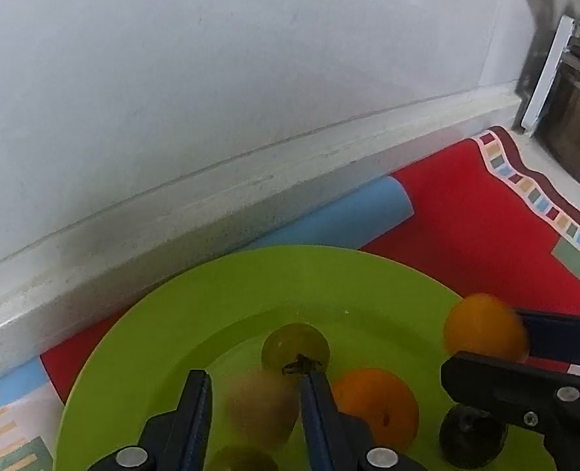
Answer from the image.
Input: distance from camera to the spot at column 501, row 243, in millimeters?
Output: Maybe 268 mm.
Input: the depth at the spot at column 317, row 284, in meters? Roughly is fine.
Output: Estimated at 0.20 m.
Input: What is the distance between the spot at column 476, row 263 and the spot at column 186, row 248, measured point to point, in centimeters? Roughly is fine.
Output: Around 18 cm.
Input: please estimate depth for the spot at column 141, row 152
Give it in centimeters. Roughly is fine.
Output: 16 cm, roughly.
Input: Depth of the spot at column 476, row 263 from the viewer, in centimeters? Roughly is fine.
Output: Somewhere near 25 cm.
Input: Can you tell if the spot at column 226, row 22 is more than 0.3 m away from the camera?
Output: no
